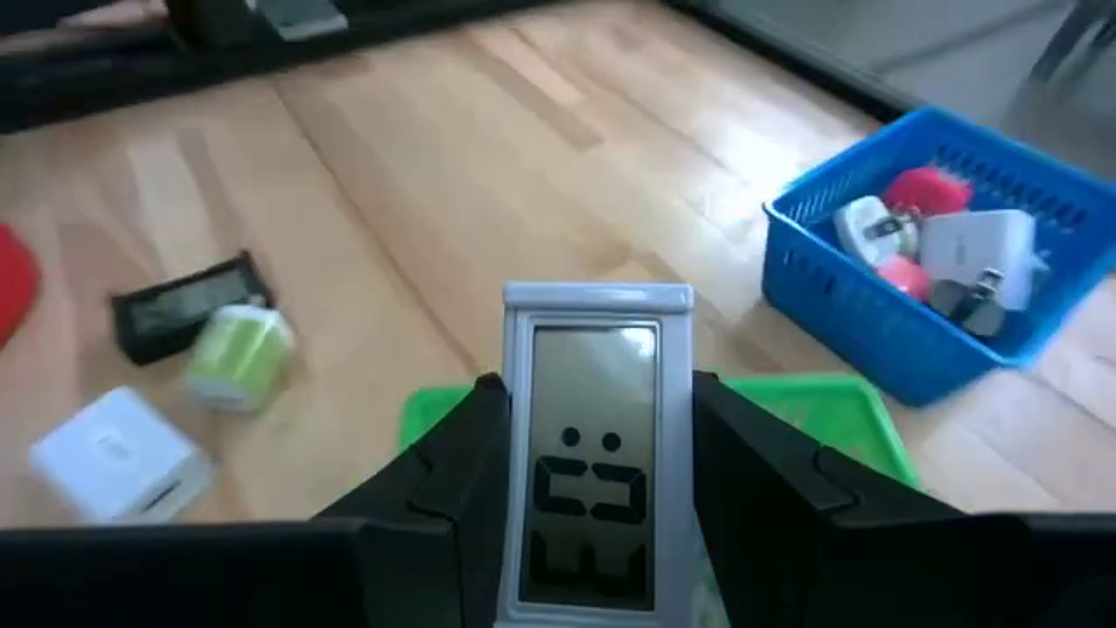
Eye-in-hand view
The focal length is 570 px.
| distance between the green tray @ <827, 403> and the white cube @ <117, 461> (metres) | 0.243 |
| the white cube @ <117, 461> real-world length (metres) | 0.050 |
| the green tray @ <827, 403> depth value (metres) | 0.190 |
